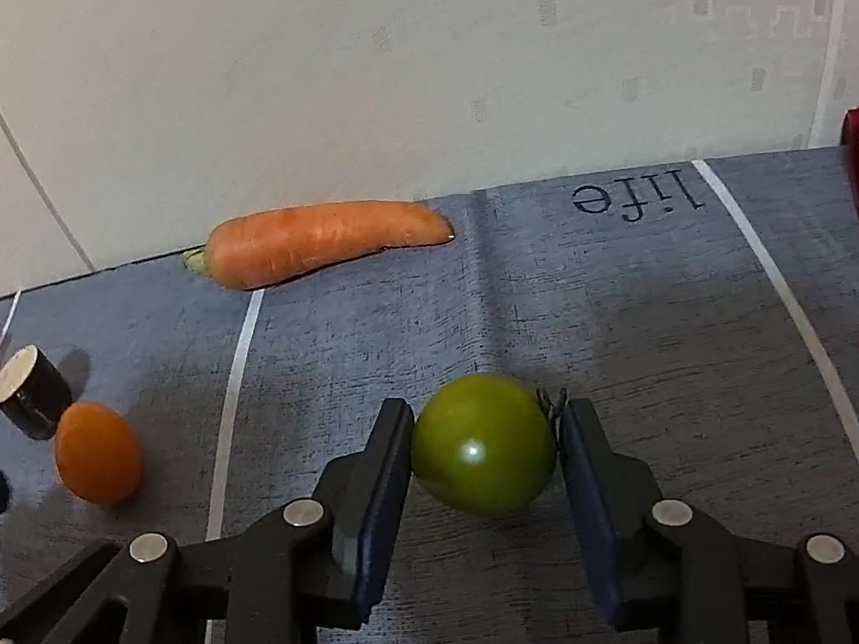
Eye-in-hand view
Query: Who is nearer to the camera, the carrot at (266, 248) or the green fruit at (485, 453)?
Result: green fruit
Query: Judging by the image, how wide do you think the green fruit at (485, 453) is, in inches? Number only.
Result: 1.2
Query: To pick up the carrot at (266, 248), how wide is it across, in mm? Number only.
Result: 24
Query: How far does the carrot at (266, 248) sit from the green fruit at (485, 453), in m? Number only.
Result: 0.128
